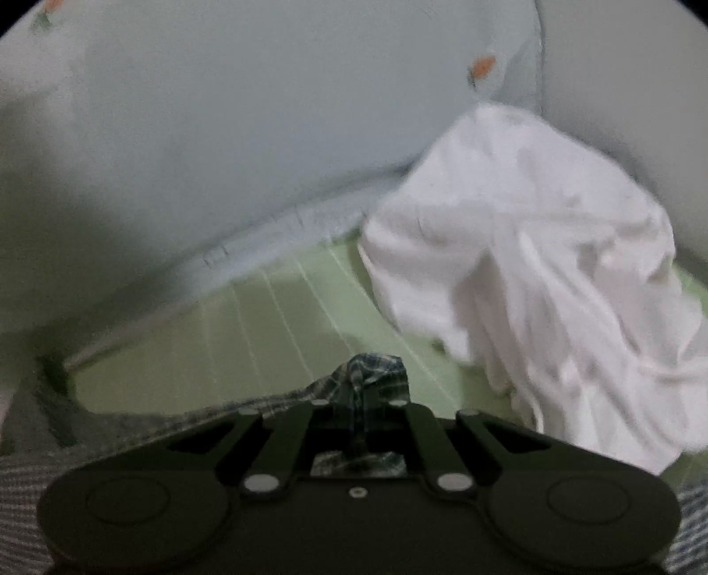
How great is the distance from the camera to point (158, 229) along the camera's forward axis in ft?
0.919

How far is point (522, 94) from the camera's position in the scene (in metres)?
0.374

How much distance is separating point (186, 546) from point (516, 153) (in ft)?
1.392

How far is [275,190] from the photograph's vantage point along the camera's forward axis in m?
0.327

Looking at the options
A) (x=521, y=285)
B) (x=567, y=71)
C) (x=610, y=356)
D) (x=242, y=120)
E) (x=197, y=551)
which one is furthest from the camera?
(x=567, y=71)

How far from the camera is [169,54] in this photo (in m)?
0.178

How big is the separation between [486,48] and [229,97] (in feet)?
1.103

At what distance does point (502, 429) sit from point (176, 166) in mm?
315

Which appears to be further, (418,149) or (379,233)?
(418,149)

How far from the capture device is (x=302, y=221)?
36.9 cm

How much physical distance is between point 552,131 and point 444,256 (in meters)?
0.278

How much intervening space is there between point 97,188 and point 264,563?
0.322 metres

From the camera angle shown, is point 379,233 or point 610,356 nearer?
point 610,356

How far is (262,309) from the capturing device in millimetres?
309

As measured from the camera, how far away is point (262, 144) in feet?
0.932

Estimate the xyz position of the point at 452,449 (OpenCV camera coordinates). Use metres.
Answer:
(0.021, 0.032, 0.068)

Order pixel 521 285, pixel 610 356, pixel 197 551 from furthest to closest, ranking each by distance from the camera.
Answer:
pixel 521 285
pixel 610 356
pixel 197 551

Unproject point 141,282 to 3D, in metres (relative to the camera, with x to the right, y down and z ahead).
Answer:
(-0.240, -0.027, 0.305)

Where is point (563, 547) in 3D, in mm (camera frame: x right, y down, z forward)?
(31, 37, 33)

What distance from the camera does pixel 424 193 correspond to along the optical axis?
337 millimetres

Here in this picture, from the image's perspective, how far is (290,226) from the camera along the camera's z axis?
36.7 centimetres

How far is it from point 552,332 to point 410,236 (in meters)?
0.133

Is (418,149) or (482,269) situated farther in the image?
(418,149)
